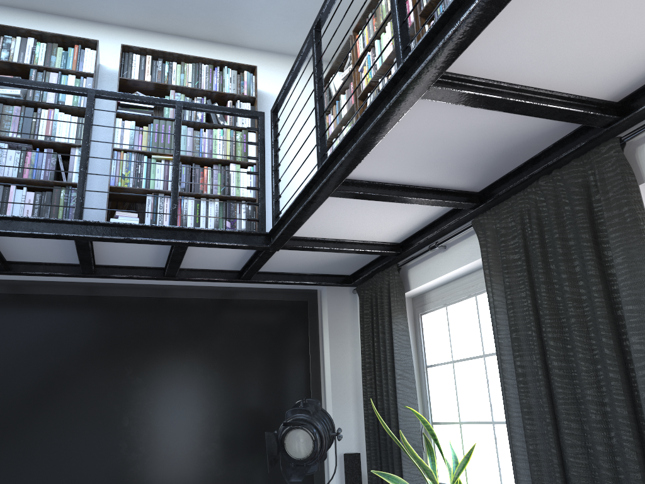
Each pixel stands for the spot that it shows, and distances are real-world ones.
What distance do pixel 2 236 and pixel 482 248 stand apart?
8.11ft

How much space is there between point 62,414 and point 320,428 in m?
1.74

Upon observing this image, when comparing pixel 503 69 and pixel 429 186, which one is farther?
pixel 429 186

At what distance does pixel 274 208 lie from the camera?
3.36 metres

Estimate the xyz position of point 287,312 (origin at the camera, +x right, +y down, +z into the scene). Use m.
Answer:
(-0.27, 0.72, 4.33)

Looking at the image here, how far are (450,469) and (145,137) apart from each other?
2.94 metres

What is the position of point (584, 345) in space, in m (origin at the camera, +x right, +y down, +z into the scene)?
(0.97, 0.46, 2.07)

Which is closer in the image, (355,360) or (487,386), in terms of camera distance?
(487,386)

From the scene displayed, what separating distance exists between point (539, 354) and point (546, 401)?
0.59 ft

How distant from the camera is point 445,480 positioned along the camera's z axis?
333cm

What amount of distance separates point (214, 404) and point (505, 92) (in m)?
3.01

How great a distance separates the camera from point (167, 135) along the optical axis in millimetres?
4056

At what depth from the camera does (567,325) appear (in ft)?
7.24

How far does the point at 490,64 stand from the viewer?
1.79 metres

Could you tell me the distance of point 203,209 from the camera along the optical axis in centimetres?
398

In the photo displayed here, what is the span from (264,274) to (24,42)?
239cm

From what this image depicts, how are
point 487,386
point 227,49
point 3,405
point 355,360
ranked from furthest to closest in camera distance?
point 227,49 → point 355,360 → point 3,405 → point 487,386

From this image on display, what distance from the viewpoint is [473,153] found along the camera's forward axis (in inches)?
94.8

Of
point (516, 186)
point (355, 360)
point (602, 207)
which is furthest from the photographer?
point (355, 360)

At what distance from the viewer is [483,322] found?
3.09 metres

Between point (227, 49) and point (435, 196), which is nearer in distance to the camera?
point (435, 196)

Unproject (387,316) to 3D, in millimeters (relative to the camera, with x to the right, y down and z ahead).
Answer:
(421, 629, 3639)

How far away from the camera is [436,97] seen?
6.04ft
